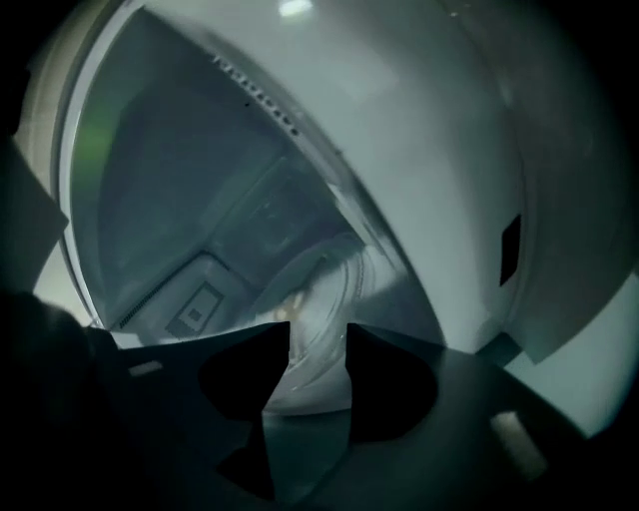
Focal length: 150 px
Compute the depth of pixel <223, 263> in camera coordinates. 34.6 cm
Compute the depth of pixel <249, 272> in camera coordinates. 36.3 cm
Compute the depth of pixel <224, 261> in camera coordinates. 34.4 cm
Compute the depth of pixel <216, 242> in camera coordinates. 32.1 cm
